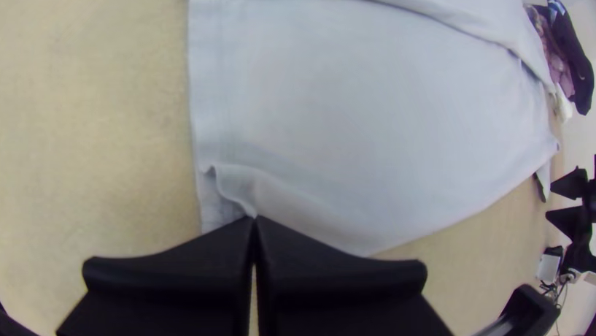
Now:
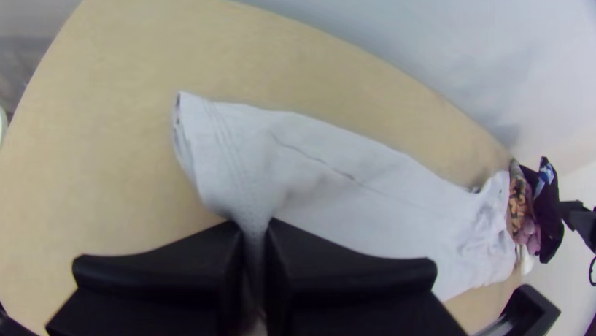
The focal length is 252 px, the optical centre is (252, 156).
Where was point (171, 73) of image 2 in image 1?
out of view
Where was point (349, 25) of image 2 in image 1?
out of view
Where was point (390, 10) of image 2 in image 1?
out of view
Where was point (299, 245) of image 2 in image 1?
on the gripper
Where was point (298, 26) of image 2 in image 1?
out of view
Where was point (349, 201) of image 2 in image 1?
out of view
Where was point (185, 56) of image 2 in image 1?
out of view
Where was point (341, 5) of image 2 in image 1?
out of view
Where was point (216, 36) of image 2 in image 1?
out of view
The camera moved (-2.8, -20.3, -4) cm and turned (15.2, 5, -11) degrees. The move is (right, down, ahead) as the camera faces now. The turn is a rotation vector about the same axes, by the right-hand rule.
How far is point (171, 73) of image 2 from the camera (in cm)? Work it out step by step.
Match in image 1: out of view, so can't triangulate
Estimated depth ≈ 23.8 cm
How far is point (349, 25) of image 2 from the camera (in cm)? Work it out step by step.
Match in image 1: out of view, so can't triangulate
Estimated depth ≈ 32.1 cm
